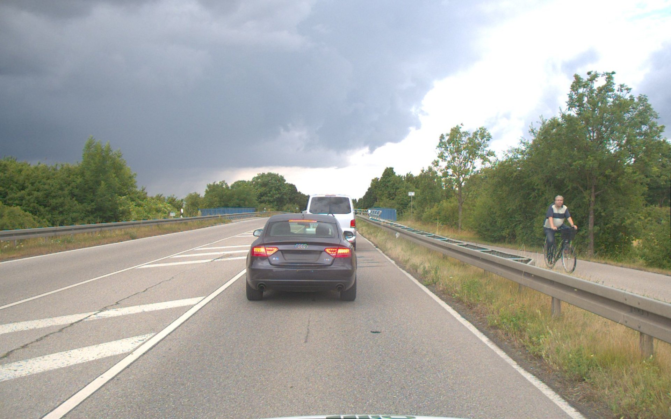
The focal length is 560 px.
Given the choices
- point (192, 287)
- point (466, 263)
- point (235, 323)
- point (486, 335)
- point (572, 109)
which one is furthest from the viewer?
point (572, 109)

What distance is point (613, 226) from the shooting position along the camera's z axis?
63.4 feet

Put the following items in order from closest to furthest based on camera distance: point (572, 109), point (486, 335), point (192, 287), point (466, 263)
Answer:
1. point (486, 335)
2. point (192, 287)
3. point (466, 263)
4. point (572, 109)

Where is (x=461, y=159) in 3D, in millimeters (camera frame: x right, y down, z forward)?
(7230, -2668, 34006)

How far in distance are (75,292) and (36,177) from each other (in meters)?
22.7

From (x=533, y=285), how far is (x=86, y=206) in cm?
2924

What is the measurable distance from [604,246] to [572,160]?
11.0ft

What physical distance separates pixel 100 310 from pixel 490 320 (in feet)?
18.4

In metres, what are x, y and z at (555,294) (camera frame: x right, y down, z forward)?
(2.60, 1.02, 6.84)

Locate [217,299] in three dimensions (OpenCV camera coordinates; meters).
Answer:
(-2.06, 1.48, 9.44)

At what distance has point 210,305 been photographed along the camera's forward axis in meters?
8.79

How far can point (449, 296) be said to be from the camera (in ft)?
31.9

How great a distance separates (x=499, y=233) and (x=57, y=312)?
2114cm

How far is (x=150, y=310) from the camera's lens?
8.33m

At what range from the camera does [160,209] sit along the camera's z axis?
40.6 meters

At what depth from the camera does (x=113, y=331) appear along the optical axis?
22.5 ft

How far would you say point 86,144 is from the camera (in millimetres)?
32482

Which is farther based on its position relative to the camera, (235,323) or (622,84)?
(622,84)

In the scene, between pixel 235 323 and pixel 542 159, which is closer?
pixel 235 323

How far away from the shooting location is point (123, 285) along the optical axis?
1096 cm

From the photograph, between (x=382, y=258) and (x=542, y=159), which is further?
(x=542, y=159)

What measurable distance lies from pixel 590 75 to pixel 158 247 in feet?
54.0

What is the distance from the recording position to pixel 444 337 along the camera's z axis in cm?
675
